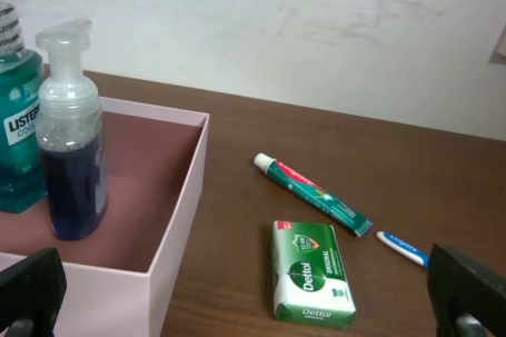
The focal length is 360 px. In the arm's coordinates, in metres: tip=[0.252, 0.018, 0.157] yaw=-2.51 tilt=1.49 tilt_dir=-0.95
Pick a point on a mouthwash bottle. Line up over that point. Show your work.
Mouthwash bottle: at (1, 79)
Spot straight below the gripper: below the picture
Offset right in the picture ≈ -0.171 m
Offset up in the picture ≈ 0.186 m
Picture right, in the arm's axes = (cos(yaw), sin(yaw)) = (cos(-2.51), sin(-2.51)) = (-0.807, -0.590)
Picture up, in the arm's axes = (-sin(yaw), cos(yaw)) = (0.590, -0.807)
Move = offset right · picture right + offset up · picture up = -0.171 · (-0.807, -0.590) + 0.186 · (0.590, -0.807) = (0.248, -0.049) m
Target = tip + move = (0.252, 0.018) + (0.248, -0.049) = (0.500, -0.031) m
Distance to move = √(0.248² + (-0.049)²) = 0.253 m
Lined up before the move (within 0.02 m)? 0.253 ≥ 0.02, so no
